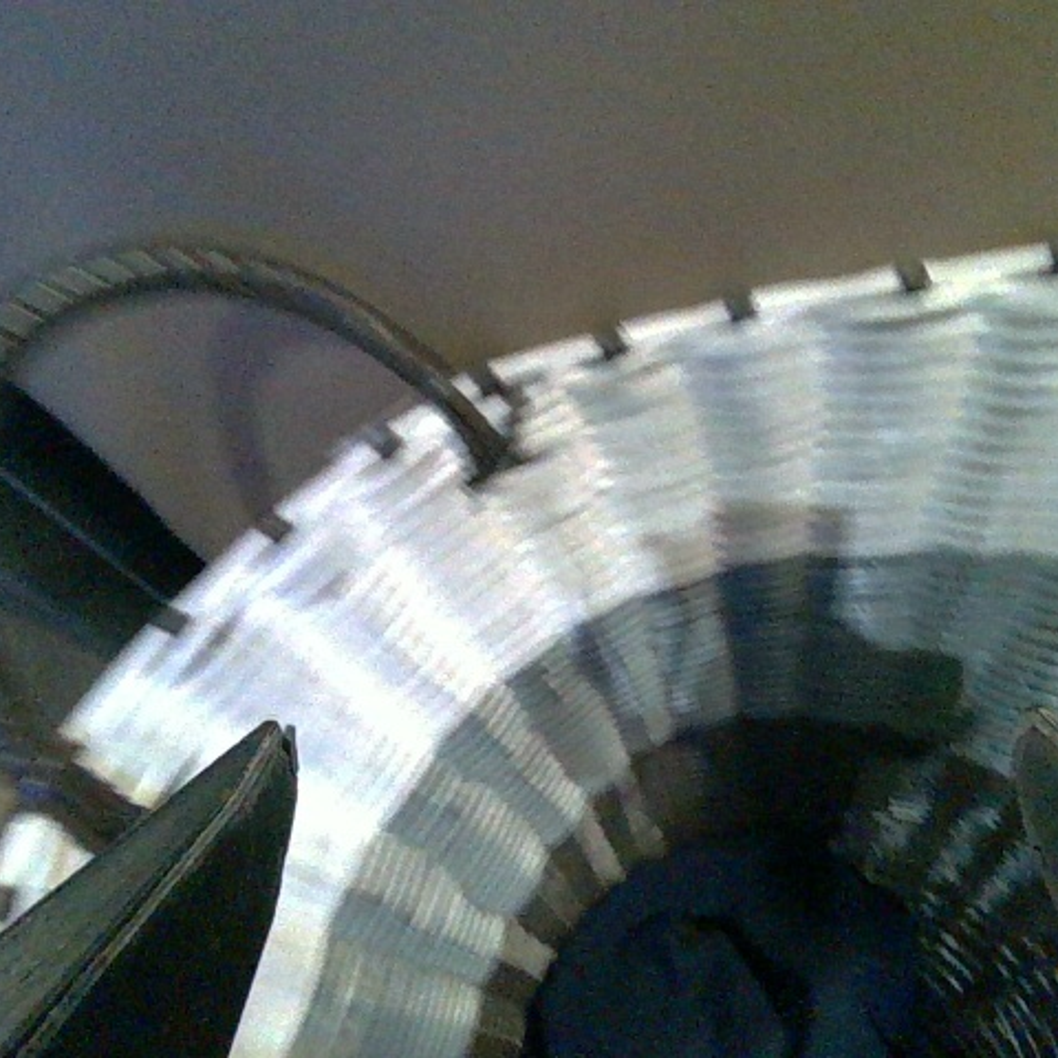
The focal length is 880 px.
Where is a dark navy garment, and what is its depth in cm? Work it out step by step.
Pixel: (699, 968)
Endpoints: (560, 944), (911, 944)
Apparent size = 911 - 560 = 351 px
Real size ~ 17.0 cm
Distance from the camera = focal length * real size / apparent size = 880 * 17.0 / 351 = 42.6 cm
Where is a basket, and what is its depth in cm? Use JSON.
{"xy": [514, 596], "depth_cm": 29.3}
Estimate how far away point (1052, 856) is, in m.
0.089
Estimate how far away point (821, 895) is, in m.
0.443
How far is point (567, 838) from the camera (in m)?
0.401
